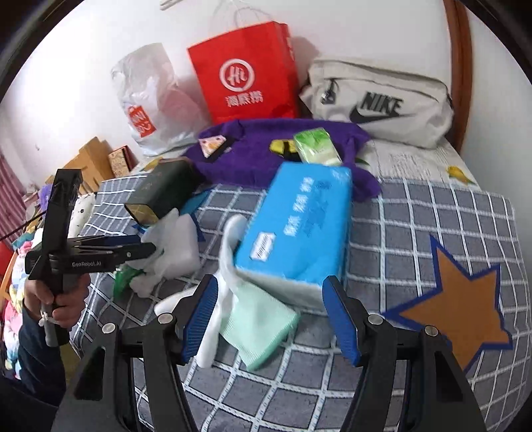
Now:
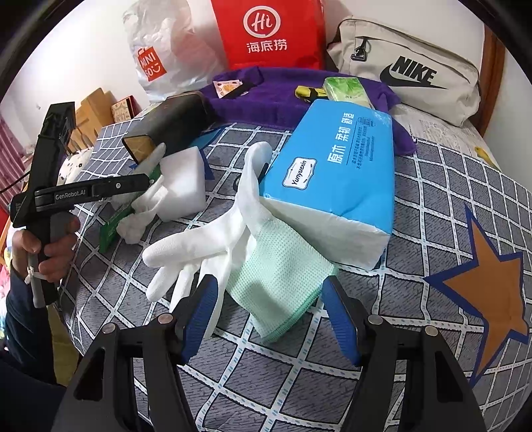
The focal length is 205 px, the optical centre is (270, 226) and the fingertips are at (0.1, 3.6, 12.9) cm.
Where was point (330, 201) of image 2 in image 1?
[285, 267]
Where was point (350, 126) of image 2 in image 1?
[307, 193]
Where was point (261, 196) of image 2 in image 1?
[234, 268]
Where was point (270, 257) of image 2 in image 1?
[249, 309]
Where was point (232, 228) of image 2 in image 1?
[220, 287]
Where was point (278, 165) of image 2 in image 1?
[249, 237]
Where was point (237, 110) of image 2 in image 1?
[220, 174]
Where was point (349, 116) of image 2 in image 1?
[308, 181]
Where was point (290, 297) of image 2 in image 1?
[265, 337]
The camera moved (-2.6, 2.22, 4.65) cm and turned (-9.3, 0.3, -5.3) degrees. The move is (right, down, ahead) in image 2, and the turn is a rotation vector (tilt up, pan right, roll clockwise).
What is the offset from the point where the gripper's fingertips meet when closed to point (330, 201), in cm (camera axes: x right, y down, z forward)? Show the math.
Same point in image 1: (285, 267)
Lens distortion: small
With the camera's turn undone = (285, 267) rotated by (9.3, -0.3, 5.3) degrees = (281, 234)
Parallax in x = 281 - 330 = -49 px
Pixels from centre = 281 - 270 = 11 px
Depth = (focal length × move right - pixels from centre × move ahead) / parallax = (205 × (-2.6) - 11 × 4.65) / (-49) = (-533 - 51.15) / (-49) = -584.15 / (-49) = 11.9 cm
Right of the camera = (x - centre x) × depth / focal length = (330 - 270) × 11.9 / 205 = 3.5 cm
Down from the camera = (y - centre y) × depth / focal length = (201 - 226) × 11.9 / 205 = -1.5 cm
From the fingertips = (right, down, depth) - fingertips = (3.5, -1.5, 11.9) - (0.1, 3.6, 12.9) = (3.4, -5.1, -1.0) cm
Between the fingers? no
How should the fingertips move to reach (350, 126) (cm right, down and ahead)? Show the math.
Same point in image 1: (307, 193)
Lens distortion: too large to triangulate
Estimated depth ≈ 14.7 cm
Right of the camera ≈ 6.7 cm
Down from the camera ≈ -8.4 cm
From the fingertips = (right, down, depth) - fingertips = (6.7, -8.4, 14.7) - (0.1, 3.6, 12.9) = (6.6, -12.0, 1.8) cm
Between the fingers? no
